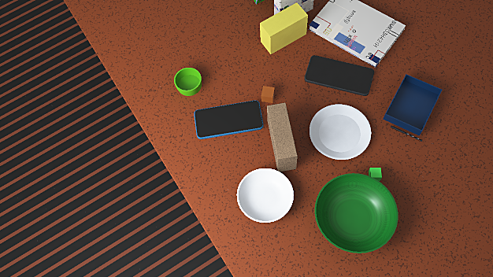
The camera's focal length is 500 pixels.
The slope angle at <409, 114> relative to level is 0°.
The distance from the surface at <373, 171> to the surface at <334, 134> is 11.9cm.
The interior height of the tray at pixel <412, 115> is 2.2cm.
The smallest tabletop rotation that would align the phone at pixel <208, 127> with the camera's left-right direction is 9°.
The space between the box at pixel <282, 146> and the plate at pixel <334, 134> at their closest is 4.3cm.
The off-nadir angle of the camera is 24°.
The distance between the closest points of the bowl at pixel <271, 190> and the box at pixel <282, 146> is 0.6cm.
